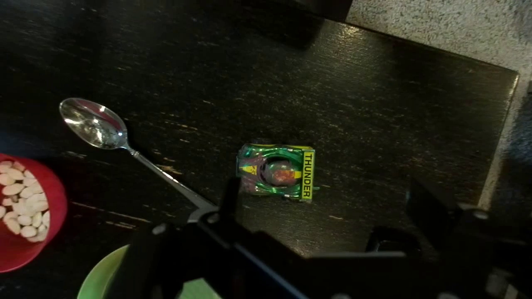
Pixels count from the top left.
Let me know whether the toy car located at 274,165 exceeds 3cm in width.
yes
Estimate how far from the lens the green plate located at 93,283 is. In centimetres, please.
33.6cm
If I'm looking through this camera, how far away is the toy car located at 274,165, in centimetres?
29.4cm
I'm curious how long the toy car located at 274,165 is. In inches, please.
3.0in
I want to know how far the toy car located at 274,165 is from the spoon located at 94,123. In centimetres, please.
19.1cm
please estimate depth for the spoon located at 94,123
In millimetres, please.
315mm
